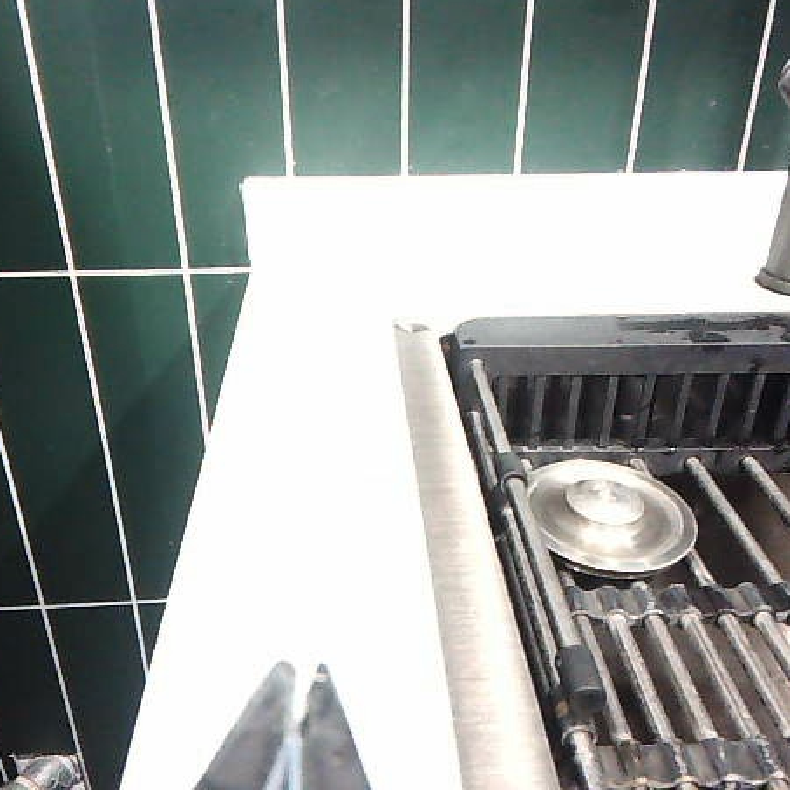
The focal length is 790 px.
Suppose you trimmed away the right half of the picture. Would most of the dark slatted rack seen at x=757, y=667 remain? no
Would swinging the camera left bring the dark slatted rack seen at x=757, y=667 closer to the middle of the image? no
